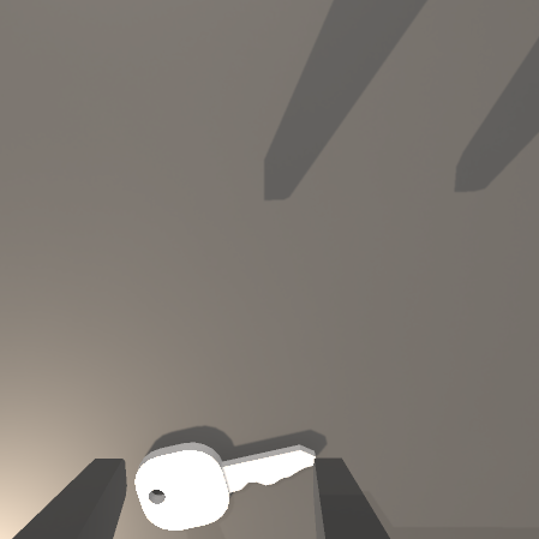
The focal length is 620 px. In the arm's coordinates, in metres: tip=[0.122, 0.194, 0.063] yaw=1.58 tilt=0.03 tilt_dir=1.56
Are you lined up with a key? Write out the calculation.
Key: at (205, 480)
Where the gripper would land: (228, 386)
Offset right in the picture ≈ -0.006 m
Offset up in the picture ≈ -0.023 m
Picture right, in the arm's axes = (cos(yaw), sin(yaw)) = (cos(1.58), sin(1.58)) = (-0.009, 1.000)
Picture up, in the arm's axes = (-sin(yaw), cos(yaw)) = (-1.000, -0.009)
Move = offset right * picture right + offset up * picture up = -0.006 * (-0.009, 1.000) + (-0.023) * (-1.000, -0.009) = (0.023, -0.006) m
New position = tip + move = (0.122, 0.194) + (0.023, -0.006) = (0.145, 0.188) m
Length of the move = sqrt(0.023^2 + (-0.006)^2) = 0.024 m
Lined up (within 0.02 m)? 0.024 >= 0.02, so no
